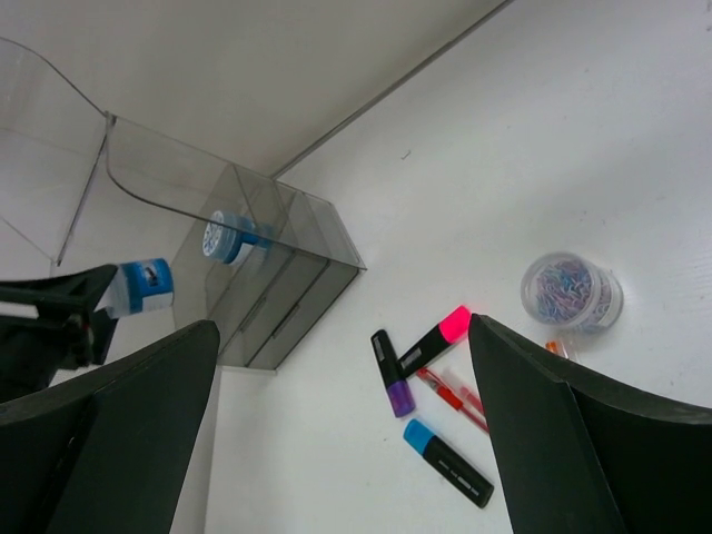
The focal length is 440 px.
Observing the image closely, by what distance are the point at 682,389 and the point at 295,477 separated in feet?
1.580

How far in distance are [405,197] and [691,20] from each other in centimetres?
32.0

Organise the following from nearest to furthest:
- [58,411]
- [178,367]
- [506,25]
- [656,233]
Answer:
[58,411] < [178,367] < [656,233] < [506,25]

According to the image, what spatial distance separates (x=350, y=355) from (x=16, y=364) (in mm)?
354

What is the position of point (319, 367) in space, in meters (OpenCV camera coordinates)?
(-0.054, 0.138, 0.622)

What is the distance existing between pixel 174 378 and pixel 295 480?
0.558 meters

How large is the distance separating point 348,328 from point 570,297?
1.051ft

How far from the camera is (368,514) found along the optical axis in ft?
1.606

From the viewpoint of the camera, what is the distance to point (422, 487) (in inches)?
17.52

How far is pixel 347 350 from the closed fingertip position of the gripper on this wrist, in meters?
0.445

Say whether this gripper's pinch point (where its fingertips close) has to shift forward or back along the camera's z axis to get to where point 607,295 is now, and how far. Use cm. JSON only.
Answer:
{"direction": "forward", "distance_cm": 17.6}

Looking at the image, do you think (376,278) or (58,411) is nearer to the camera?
(58,411)

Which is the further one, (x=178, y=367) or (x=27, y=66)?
(x=27, y=66)

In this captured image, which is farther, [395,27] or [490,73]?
[395,27]

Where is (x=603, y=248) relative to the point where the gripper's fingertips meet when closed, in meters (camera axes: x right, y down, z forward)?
(0.210, -0.037, 0.215)

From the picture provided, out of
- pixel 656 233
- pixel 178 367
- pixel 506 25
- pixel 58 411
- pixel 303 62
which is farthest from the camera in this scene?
pixel 303 62

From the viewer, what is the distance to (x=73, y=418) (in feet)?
0.245

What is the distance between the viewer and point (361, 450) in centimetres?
52.2

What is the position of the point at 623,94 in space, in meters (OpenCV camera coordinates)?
(0.234, -0.155, 0.382)

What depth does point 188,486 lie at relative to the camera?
2.604 feet

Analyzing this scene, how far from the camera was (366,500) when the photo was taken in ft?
1.632

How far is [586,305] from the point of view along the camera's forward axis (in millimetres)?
314

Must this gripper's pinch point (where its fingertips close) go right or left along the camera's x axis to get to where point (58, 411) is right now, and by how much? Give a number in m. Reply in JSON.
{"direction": "left", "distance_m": 0.046}

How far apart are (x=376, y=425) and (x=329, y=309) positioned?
18.5 centimetres

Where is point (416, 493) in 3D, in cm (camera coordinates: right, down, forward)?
(6.0, 22.9, 44.8)

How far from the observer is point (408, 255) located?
0.539m

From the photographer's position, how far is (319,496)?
1.832ft
